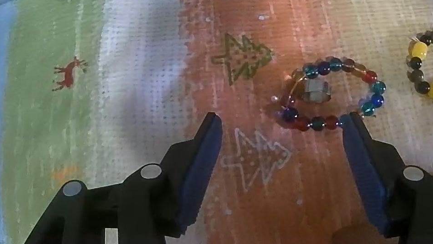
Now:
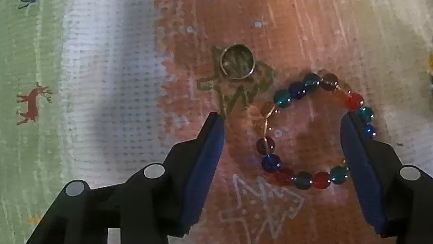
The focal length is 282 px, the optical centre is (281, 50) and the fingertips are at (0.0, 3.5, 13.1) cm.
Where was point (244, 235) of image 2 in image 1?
[240, 179]
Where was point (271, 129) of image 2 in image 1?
[268, 95]
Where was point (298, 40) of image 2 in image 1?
[292, 30]
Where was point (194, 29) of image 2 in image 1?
[211, 19]
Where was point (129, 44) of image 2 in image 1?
[158, 28]
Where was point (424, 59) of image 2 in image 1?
[397, 48]
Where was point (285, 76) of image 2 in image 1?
[281, 56]
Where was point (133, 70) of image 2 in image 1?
[160, 47]
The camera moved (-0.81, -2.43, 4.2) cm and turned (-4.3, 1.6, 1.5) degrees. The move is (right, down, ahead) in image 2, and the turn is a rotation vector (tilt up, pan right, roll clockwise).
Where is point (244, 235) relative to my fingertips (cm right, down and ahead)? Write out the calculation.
Same point in image 1: (240, 179)
Lens distortion: too large to triangulate
Depth ≈ 11.5 cm
Right of the camera ≈ -1.9 cm
Down from the camera ≈ 9.0 cm
Offset = (right, down, depth) - fingertips = (-1.9, 9.0, 11.5) - (0.0, 3.5, 13.1) = (-1.9, 5.5, -1.6) cm
If I closed now, would that point be between the fingertips? no
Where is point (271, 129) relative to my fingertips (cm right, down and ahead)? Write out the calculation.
Same point in image 1: (268, 95)
Lens distortion: small
Corrected for the turn = (268, 95) rotated by (4.3, -1.6, -1.5) degrees = (261, 74)
Parallax in y = 74 - 129 = -55 px
Pixels from centre = 74 - 50 = 24 px
Depth = (focal length × move down - pixels from centre × move ahead) / parallax = (282 × (-2.43) - 24 × 4.2) / (-55) = (-685.26 - 100.8) / (-55) = -786.06 / (-55) = 14.3 cm
Right of the camera = (x - centre x) × depth / focal length = (271 - 281) × 14.3 / 282 = -0.5 cm
Down from the camera = (y - centre y) × depth / focal length = (129 - 50) × 14.3 / 282 = 4.0 cm
Offset = (right, down, depth) - fingertips = (-0.5, 4.0, 14.3) - (0.0, 3.5, 13.1) = (-0.5, 0.5, 1.2) cm
If I closed now, would that point be between the fingertips? maybe
